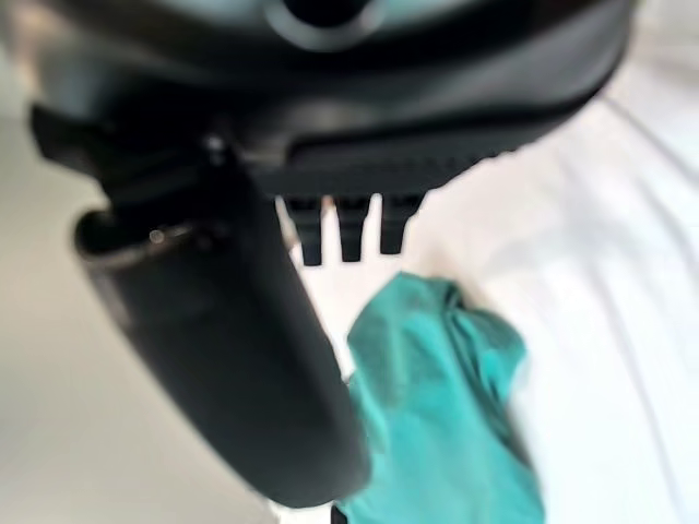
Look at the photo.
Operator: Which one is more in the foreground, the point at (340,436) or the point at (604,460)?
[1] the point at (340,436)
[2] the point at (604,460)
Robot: [1]
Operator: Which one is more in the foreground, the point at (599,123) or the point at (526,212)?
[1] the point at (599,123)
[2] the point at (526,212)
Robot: [1]
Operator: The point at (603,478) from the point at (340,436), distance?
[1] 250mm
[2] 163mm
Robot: [1]
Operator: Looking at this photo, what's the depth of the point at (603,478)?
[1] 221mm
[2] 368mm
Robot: [1]
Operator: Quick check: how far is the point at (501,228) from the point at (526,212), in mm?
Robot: 28mm
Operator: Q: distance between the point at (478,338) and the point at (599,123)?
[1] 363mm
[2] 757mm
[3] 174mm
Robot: [3]
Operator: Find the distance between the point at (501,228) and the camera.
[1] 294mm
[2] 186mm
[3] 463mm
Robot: [1]
